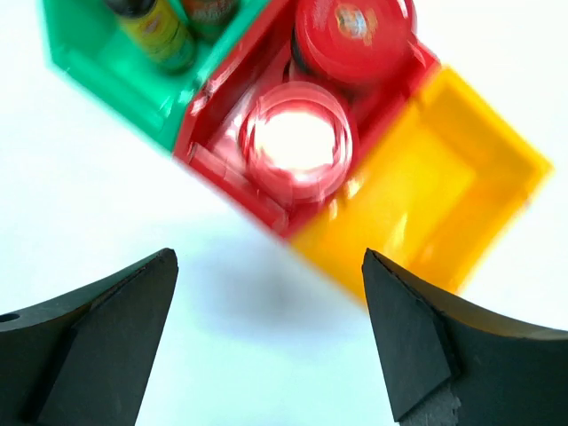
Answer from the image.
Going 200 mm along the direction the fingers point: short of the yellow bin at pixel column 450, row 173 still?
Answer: No
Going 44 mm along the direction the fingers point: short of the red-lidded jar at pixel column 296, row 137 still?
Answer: Yes
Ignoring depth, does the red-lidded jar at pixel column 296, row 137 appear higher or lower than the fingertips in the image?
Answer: In the image, the red-lidded jar at pixel column 296, row 137 appears higher than the fingertips.
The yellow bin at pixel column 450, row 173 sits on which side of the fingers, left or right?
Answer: Going by the photo, right.
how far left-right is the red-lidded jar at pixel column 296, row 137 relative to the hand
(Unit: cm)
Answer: About 1.3 cm to the right.
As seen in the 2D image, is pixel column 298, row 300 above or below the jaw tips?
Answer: In the 2D image, pixel column 298, row 300 is below the jaw tips.
